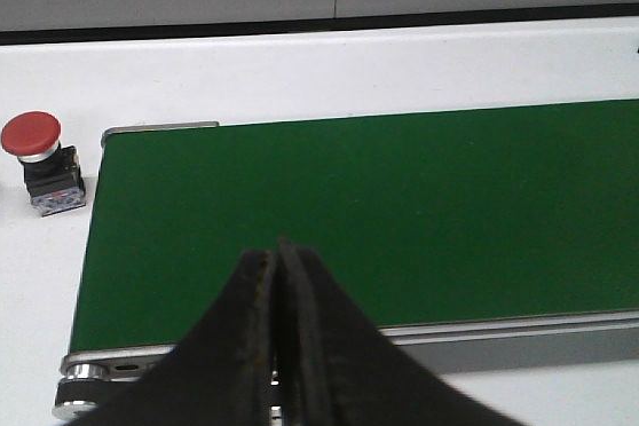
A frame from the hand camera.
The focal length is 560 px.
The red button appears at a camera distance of 15 inches.
